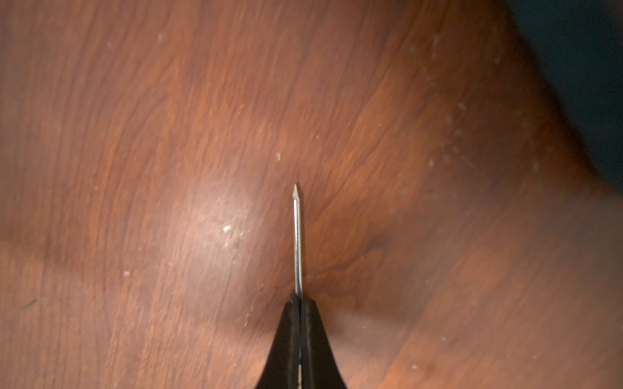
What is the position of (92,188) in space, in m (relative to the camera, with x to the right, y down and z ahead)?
(-0.083, -0.001, 0.087)

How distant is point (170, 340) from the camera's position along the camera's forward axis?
10.2cm

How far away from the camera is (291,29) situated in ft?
0.243

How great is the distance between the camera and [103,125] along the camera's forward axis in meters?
0.082

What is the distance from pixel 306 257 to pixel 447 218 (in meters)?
0.059

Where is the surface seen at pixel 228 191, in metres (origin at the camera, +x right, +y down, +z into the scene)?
(-0.029, 0.000, 0.086)

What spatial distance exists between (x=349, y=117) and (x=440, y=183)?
4.2 cm

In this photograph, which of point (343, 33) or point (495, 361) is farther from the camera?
point (495, 361)

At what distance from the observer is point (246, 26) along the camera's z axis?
0.243ft

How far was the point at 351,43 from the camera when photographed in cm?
7.4

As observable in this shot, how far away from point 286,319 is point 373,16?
106 millimetres

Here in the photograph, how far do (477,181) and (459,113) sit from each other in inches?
0.99

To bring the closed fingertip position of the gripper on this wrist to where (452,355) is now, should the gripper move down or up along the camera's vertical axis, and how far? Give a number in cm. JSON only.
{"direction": "down", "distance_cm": 2.0}

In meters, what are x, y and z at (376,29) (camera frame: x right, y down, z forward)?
(0.025, -0.051, 0.073)

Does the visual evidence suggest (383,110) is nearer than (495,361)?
Yes

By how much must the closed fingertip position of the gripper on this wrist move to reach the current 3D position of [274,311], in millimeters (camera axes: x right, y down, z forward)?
(-13, -1, 2)

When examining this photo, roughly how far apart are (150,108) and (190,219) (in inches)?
1.64

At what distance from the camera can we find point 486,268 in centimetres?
9.1

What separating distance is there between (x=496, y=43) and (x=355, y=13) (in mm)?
48

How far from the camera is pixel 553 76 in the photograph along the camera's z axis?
2.90 inches

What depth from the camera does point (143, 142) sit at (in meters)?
0.083

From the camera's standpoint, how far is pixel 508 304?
3.71 inches

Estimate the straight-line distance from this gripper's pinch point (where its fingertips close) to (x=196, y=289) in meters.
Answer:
0.048

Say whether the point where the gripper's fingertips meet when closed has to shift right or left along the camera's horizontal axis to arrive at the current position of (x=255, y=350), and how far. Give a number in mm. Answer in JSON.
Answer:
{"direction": "left", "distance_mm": 22}
